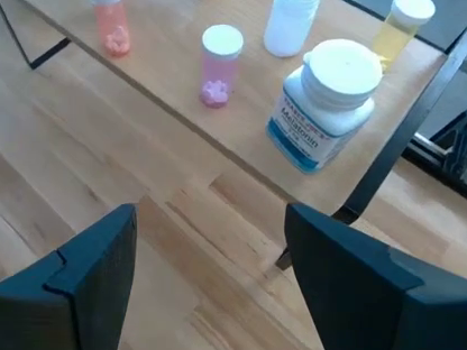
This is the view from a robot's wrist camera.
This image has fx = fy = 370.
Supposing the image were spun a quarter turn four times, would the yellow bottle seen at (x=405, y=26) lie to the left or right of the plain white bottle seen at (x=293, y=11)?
right
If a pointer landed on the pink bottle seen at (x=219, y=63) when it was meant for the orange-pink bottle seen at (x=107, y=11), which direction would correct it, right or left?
left
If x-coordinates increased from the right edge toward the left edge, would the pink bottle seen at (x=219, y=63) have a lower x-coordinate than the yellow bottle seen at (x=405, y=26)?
no
